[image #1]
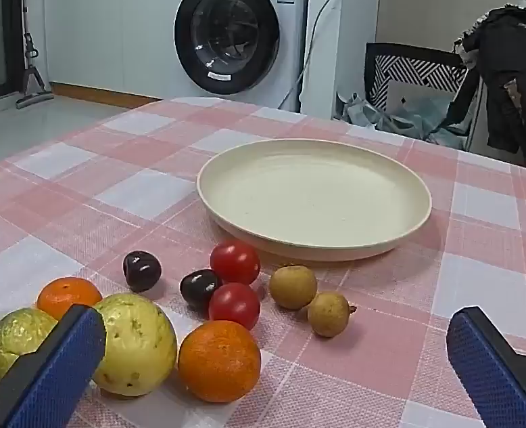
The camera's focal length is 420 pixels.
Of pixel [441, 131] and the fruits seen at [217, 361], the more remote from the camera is pixel [441, 131].
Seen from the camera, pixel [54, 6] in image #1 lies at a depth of 1.94 meters.
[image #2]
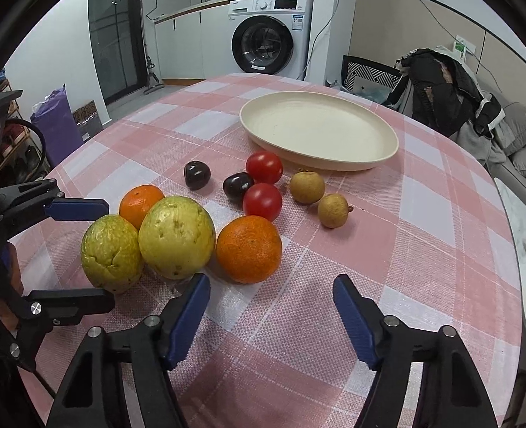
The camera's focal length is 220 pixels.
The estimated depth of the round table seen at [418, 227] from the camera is 0.15 meters.
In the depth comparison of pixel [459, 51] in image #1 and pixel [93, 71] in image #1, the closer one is pixel [459, 51] in image #1.
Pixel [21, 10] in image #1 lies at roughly 1.89 meters from the camera.
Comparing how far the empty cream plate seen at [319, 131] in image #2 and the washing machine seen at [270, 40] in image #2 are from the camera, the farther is the washing machine.
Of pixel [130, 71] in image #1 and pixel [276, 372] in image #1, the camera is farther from pixel [130, 71] in image #1.
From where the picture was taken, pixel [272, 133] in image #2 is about 0.24 meters away.
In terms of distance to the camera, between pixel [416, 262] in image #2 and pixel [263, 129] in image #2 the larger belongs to pixel [263, 129] in image #2.
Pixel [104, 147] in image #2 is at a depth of 0.25 meters.
